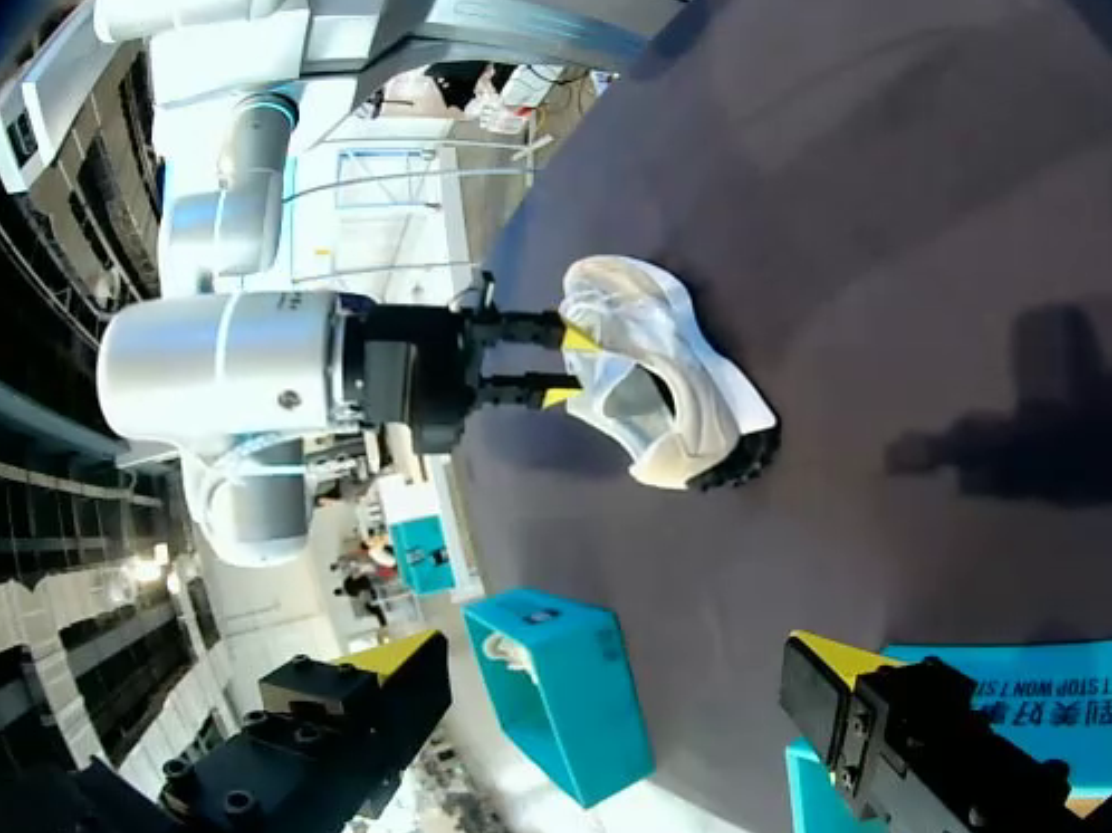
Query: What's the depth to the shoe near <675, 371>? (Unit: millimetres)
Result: 360
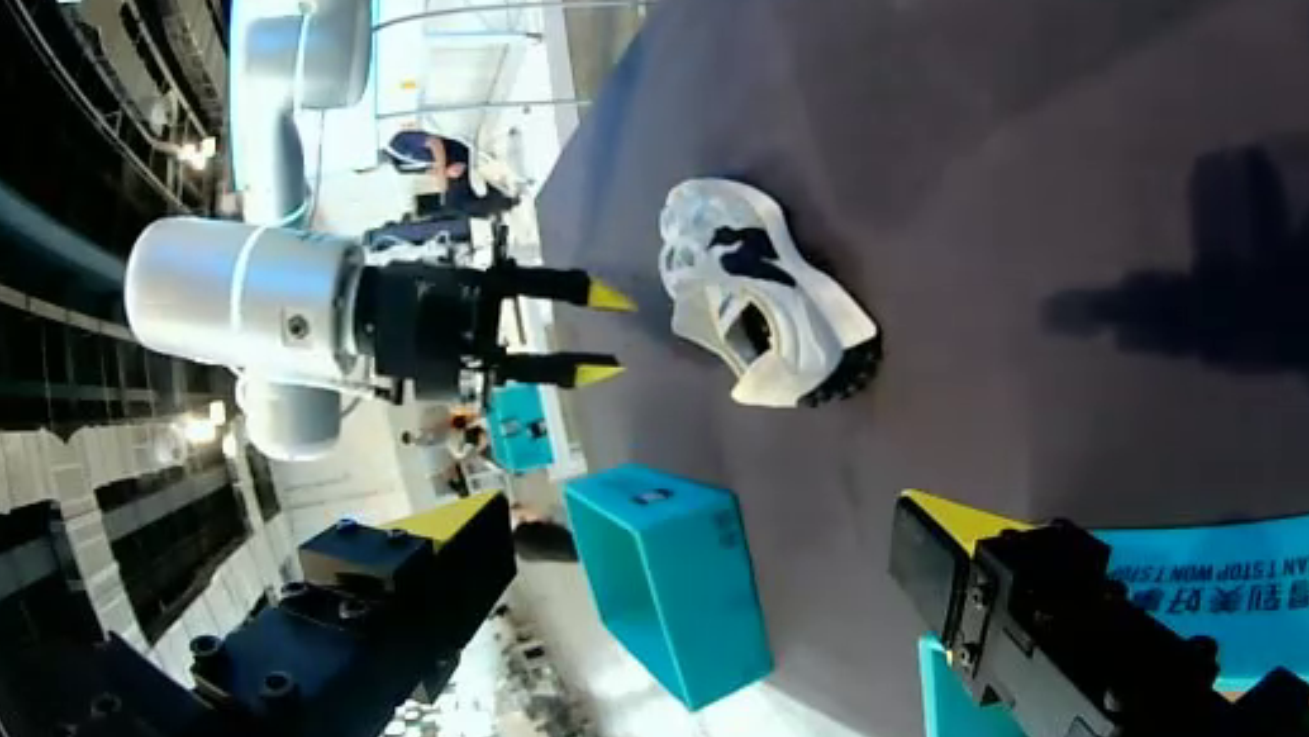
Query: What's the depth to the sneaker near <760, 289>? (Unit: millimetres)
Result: 429
